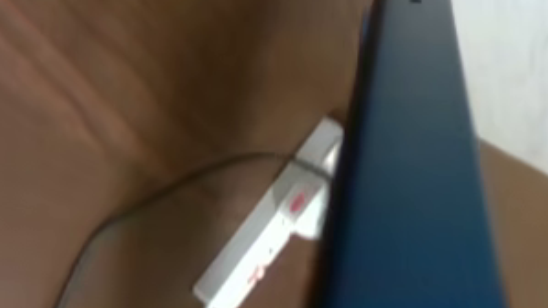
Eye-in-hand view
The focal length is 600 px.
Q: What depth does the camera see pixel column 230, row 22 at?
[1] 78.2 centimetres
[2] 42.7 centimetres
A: 2
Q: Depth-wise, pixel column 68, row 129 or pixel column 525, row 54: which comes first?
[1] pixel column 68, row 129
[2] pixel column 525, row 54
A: 1
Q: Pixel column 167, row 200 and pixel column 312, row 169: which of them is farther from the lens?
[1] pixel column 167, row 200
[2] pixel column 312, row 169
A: 2
